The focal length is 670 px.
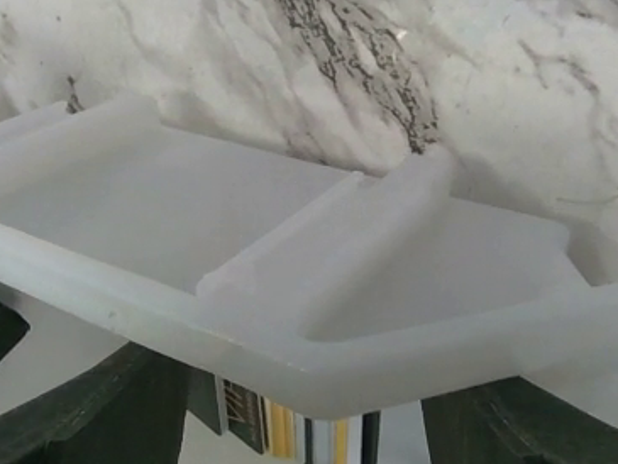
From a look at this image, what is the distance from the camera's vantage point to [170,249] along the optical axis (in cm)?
13.5

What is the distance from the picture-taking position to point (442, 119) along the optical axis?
0.528 ft

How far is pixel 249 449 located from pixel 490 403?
0.476 feet

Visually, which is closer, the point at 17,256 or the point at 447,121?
the point at 17,256

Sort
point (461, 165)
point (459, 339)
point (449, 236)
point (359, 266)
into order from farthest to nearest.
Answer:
point (461, 165), point (449, 236), point (359, 266), point (459, 339)

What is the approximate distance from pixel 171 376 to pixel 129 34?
12.3 centimetres

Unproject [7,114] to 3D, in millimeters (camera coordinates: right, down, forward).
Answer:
(-117, -46, 260)

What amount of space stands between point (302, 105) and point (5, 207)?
79 millimetres

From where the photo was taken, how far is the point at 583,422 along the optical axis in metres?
0.083

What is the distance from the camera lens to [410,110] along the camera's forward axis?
16.5 cm

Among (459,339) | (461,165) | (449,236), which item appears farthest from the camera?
(461,165)

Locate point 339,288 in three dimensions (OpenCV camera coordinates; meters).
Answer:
(0.005, 0.010, 0.114)

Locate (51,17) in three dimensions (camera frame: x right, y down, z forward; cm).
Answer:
(-8.7, -7.2, 22.6)

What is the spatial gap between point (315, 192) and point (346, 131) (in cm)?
2.5

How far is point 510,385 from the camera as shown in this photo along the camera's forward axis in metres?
0.098

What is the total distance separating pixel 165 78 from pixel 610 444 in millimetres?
171

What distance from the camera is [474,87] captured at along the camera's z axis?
15.4cm

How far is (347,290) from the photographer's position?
0.381 ft

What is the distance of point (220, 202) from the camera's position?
0.154 m

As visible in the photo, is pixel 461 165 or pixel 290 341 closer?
pixel 290 341

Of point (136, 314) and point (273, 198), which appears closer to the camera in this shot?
point (136, 314)

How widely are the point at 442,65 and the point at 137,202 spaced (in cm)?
7.8

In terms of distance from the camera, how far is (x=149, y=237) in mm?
139
